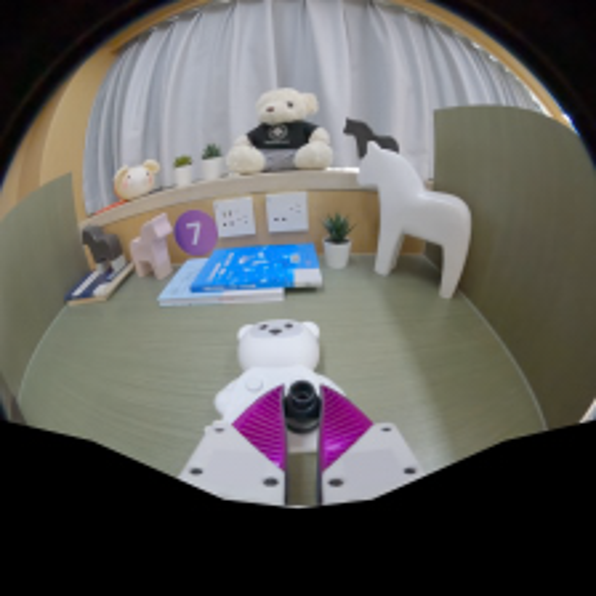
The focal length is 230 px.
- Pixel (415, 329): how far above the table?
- 0.0 centimeters.
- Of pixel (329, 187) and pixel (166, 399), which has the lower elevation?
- Pixel (166, 399).
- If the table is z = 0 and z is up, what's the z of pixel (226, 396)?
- 4.2 centimeters.
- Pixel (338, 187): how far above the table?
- 16.0 centimeters.
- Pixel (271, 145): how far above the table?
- 26.3 centimeters.
